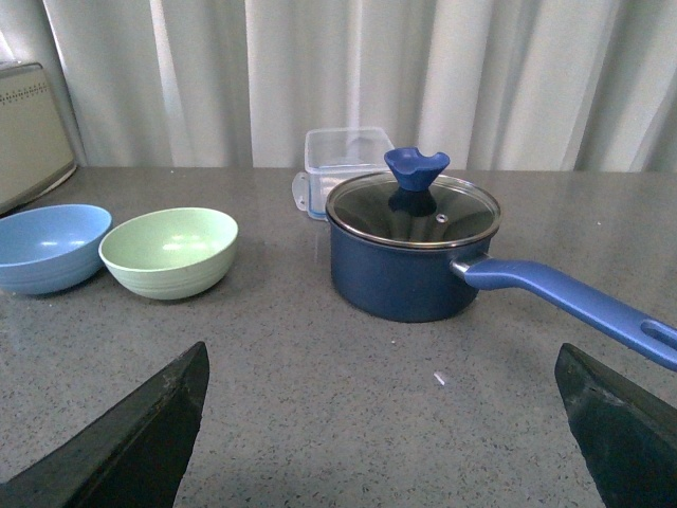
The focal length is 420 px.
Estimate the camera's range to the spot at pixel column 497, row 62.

About 69.4 cm.

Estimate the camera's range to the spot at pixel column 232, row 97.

About 74.3 cm.

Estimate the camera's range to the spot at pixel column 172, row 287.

About 39.6 cm.

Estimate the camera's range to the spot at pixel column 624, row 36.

About 69.1 cm.

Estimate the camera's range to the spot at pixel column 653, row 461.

About 7.3 cm.

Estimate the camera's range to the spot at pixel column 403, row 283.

About 37.3 cm.

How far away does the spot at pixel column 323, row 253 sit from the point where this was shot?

The depth is 51.2 cm.

